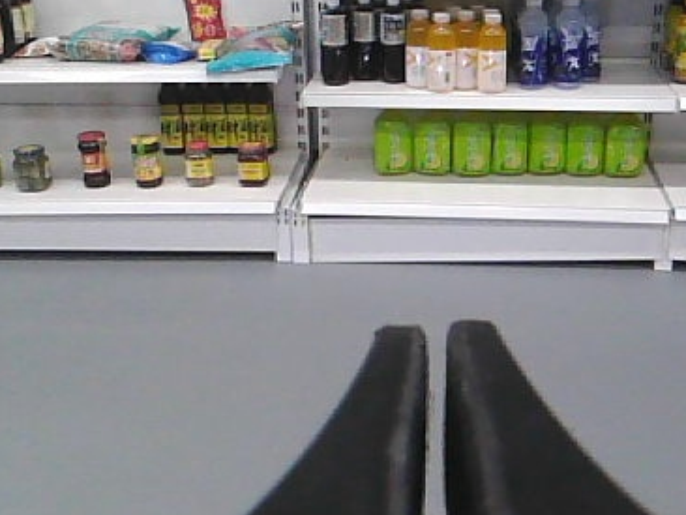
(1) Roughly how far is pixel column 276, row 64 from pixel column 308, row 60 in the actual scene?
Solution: roughly 0.8 feet
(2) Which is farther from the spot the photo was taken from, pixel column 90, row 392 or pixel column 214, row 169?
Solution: pixel column 214, row 169
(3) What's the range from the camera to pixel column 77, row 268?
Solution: roughly 7.6 feet
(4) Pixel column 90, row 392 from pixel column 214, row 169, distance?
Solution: roughly 2.4 feet
